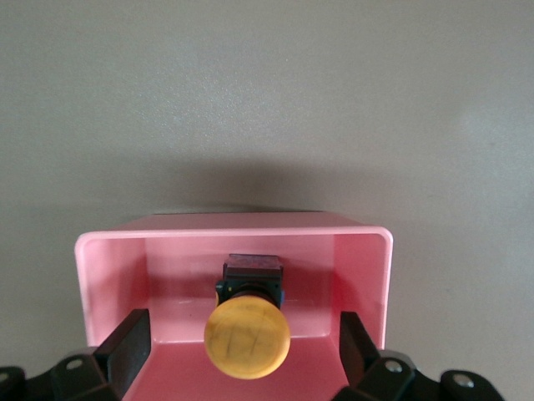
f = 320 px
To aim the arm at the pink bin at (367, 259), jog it 0.06 m right and 0.03 m up.
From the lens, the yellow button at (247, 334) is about 0.14 m away.
